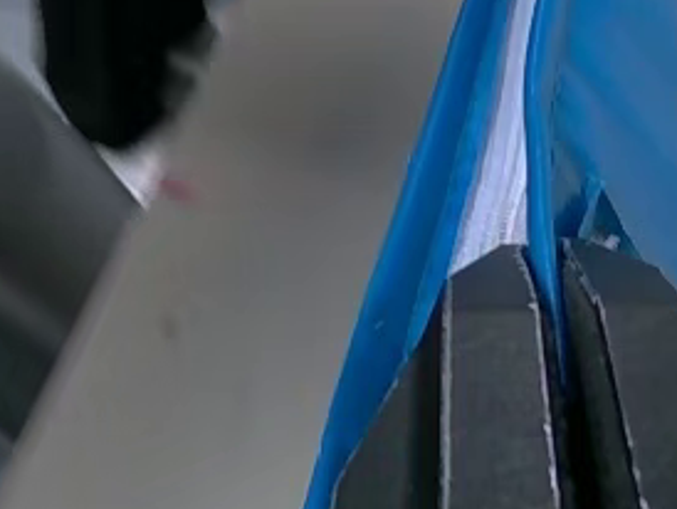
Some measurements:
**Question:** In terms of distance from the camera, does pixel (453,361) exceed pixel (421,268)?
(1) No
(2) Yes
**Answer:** (1)

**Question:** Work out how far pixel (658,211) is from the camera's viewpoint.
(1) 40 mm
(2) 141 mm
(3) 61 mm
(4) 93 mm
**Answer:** (2)

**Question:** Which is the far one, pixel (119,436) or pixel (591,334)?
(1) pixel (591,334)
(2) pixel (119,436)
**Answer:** (2)

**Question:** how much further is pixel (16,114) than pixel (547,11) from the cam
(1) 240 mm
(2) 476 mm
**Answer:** (1)

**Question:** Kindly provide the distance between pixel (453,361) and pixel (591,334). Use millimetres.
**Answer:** 11 mm.

